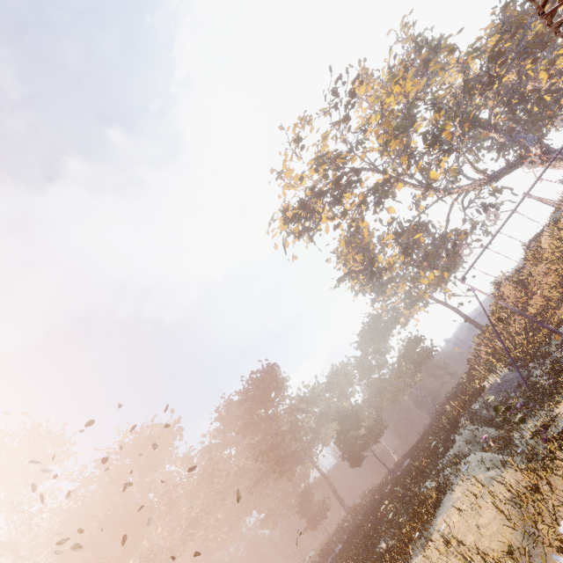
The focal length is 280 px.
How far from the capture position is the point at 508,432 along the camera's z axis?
1320cm

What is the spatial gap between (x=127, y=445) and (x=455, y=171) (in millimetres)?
65004

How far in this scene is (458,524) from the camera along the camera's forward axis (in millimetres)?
8125

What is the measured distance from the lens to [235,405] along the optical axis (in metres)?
73.2

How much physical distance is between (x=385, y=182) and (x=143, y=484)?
2474 inches

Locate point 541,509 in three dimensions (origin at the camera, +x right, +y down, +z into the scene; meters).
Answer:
(5.58, 4.90, 6.04)

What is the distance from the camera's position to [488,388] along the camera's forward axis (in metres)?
20.1

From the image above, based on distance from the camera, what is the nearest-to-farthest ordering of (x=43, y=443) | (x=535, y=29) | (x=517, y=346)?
(x=517, y=346) → (x=535, y=29) → (x=43, y=443)

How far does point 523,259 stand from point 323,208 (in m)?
21.1

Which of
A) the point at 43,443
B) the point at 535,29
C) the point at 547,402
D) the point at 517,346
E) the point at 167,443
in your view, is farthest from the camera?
the point at 167,443

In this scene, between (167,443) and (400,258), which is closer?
(400,258)

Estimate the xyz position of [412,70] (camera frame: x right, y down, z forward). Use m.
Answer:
(11.24, -18.13, 24.22)

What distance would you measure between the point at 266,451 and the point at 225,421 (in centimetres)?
2547

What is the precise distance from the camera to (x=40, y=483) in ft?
142

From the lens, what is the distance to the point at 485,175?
26797mm

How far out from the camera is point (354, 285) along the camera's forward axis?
191 feet

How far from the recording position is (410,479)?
1666cm

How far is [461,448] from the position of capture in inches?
602

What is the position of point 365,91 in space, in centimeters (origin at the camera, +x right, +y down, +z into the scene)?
(1244, -2807, 4169)

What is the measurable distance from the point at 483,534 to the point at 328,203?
2379cm

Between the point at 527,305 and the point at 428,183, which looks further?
the point at 428,183

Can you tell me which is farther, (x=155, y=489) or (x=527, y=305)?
(x=155, y=489)

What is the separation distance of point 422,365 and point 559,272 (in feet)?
107
